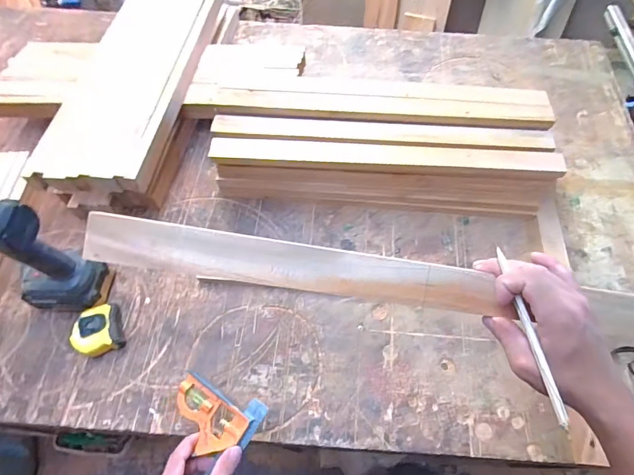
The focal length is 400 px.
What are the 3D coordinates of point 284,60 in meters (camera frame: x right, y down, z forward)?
(-0.079, -0.446, 1.015)

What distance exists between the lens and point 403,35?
3.491 ft

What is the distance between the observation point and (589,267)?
698 mm

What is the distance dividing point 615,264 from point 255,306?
658mm

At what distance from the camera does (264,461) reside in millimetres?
1338

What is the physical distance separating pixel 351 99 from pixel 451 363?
1.680 feet

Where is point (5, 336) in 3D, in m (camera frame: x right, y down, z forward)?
(-0.504, 0.162, 0.701)

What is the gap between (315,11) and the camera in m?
2.118

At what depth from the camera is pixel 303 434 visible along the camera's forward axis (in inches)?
23.18

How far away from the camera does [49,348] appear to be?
0.679m

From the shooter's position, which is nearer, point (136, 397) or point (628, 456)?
point (628, 456)

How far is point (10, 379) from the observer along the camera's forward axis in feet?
2.176

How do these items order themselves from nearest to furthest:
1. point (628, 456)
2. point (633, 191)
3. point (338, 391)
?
point (628, 456) < point (338, 391) < point (633, 191)

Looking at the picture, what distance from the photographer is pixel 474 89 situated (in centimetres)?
71.7

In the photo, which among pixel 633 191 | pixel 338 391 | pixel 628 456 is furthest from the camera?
pixel 633 191

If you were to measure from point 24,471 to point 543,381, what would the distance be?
5.480ft

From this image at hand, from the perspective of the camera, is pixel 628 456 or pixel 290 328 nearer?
pixel 628 456

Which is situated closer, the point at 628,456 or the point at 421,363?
the point at 628,456

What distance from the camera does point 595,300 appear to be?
364 mm

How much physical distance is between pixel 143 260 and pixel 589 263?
28.99 inches

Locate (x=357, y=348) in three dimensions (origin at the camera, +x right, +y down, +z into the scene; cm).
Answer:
(6.7, 18.0, 64.6)

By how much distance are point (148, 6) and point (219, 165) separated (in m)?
0.514

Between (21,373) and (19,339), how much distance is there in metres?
0.058
